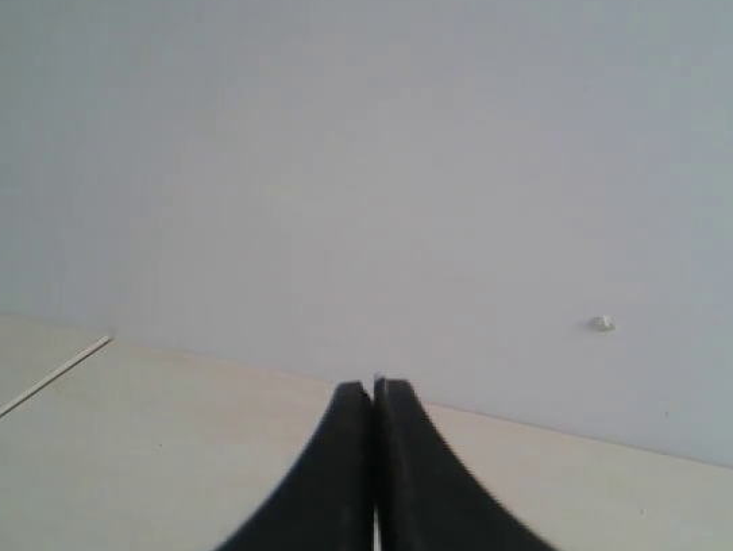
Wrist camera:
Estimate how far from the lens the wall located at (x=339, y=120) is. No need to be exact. about 65 centimetres
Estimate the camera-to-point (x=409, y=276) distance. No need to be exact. about 69 centimetres
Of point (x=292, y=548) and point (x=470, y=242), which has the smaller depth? point (x=292, y=548)
